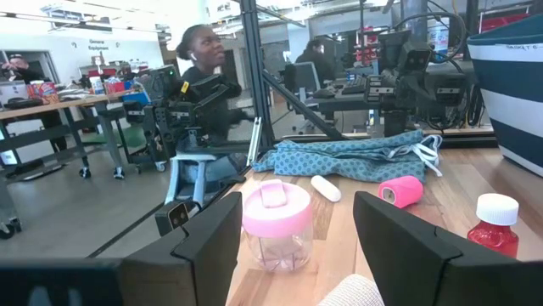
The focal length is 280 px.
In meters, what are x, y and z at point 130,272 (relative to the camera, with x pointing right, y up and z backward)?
(-0.019, -0.016, -0.037)

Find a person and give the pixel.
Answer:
(204, 51)

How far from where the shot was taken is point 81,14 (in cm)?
404.3

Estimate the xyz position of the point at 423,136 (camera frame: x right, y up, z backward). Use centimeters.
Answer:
(32.9, 4.2, -59.8)

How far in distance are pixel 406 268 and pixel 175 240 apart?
2.33 inches

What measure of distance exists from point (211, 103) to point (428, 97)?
611 millimetres

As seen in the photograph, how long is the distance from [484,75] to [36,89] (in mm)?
3171

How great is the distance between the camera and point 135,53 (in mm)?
4539

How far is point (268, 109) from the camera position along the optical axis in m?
0.786

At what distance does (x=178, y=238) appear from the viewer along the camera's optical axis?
6.7cm

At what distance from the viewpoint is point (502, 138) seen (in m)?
0.504

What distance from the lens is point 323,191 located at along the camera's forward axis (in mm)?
506

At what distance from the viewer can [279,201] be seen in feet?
1.085

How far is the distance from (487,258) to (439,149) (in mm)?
695

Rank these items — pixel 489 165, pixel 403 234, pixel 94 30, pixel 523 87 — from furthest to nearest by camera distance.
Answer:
pixel 94 30 → pixel 489 165 → pixel 523 87 → pixel 403 234

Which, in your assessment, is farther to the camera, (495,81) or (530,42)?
(495,81)

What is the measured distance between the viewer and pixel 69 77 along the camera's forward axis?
3982 mm

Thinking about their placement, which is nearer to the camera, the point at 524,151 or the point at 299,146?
the point at 524,151
